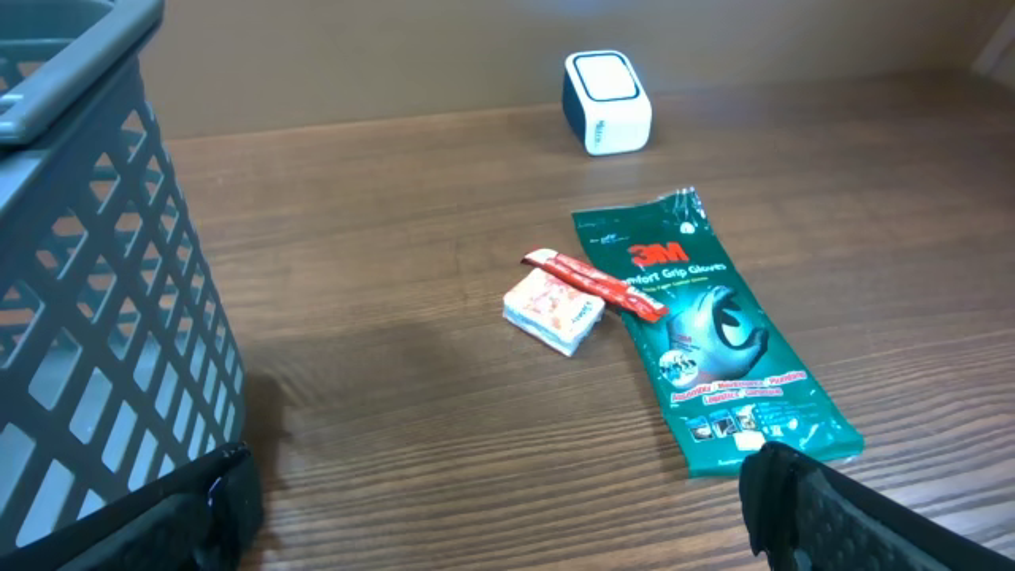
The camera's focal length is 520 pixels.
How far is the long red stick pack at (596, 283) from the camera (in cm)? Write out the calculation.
True span: about 14.2 cm
Edges: (531, 252), (663, 315)
Apparent span = sqrt((663 - 531)^2 + (315 - 252)^2) = 146 px
Depth = focal length * true span / apparent span = 520 * 14.2 / 146 = 50.6 cm
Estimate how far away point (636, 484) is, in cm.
35.8
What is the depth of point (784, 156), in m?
0.666
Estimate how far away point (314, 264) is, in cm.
50.7
